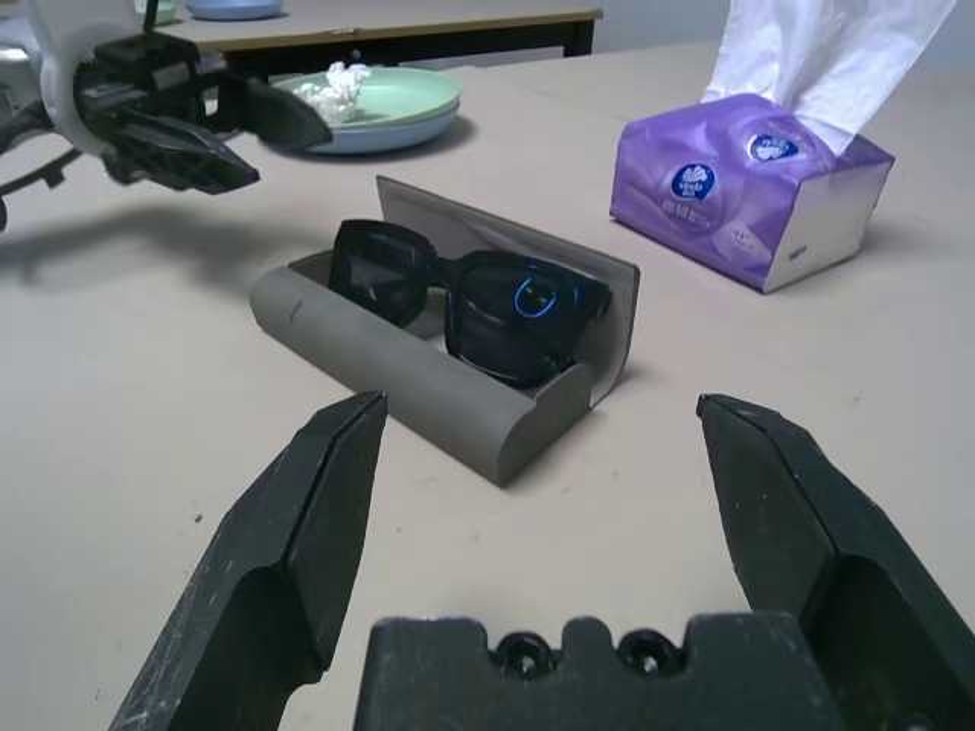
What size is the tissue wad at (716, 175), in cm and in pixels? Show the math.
Real size ≈ 15.2 cm
Opposite edges: (623, 137), (863, 235)
Size in pixels = √((863 - 623)² + (235 - 137)²) = 259 px
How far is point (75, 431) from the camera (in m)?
0.225
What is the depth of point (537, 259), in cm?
25.1
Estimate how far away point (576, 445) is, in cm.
22.7
